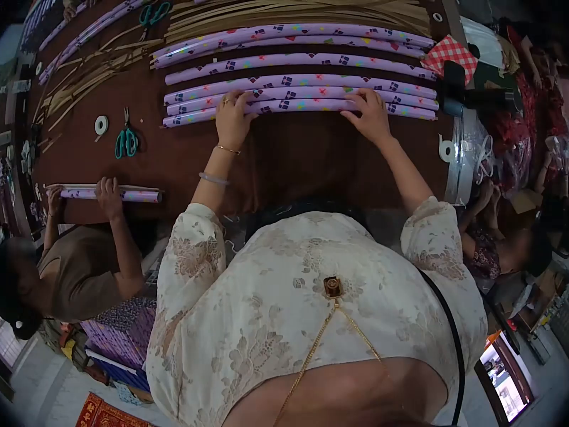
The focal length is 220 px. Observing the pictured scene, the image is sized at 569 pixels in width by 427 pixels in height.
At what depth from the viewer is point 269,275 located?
0.733 ft

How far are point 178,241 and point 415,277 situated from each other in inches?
13.67

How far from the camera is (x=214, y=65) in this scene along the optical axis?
40.8cm

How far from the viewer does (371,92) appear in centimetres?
39.6

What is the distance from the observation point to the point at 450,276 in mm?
202

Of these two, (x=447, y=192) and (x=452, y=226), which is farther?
(x=447, y=192)

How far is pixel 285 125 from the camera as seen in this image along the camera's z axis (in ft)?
1.565

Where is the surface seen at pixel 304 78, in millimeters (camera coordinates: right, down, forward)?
(46, -306, 427)

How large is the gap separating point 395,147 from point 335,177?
0.173m

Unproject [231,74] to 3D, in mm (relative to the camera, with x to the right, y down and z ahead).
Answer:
(-122, -325, 422)

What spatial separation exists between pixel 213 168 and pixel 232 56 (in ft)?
0.972

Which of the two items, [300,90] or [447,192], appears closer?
[300,90]

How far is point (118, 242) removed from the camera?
0.542 metres

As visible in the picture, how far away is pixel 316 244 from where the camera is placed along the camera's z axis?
0.267 metres

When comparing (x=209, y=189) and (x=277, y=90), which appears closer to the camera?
(x=209, y=189)

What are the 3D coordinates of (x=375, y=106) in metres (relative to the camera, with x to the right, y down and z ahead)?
(0.195, -0.230, 0.400)

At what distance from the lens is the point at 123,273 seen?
540mm

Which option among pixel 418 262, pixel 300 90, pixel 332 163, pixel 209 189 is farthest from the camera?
pixel 332 163

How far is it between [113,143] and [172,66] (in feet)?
0.951

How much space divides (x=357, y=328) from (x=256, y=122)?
45.7 cm

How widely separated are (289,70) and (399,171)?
0.329 meters

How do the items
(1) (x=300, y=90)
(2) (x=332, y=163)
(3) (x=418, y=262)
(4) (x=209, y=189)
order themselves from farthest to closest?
(2) (x=332, y=163) → (1) (x=300, y=90) → (4) (x=209, y=189) → (3) (x=418, y=262)

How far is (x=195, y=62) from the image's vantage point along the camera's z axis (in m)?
0.417
